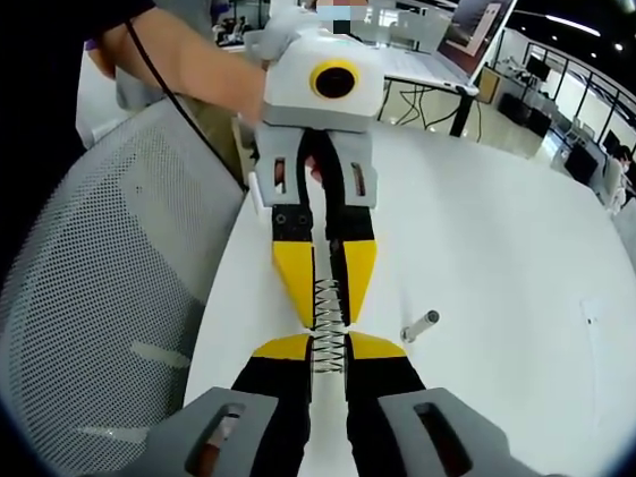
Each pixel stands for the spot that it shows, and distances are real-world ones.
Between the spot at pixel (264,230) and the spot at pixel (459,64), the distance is 50.5 cm.
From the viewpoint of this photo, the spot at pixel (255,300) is 22.9 cm away.
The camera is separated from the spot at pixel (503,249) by 27.7 cm.
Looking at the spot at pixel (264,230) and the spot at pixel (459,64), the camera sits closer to the spot at pixel (264,230).
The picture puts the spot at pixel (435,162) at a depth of 40.0 cm.
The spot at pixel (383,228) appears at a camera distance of 29.5 cm.
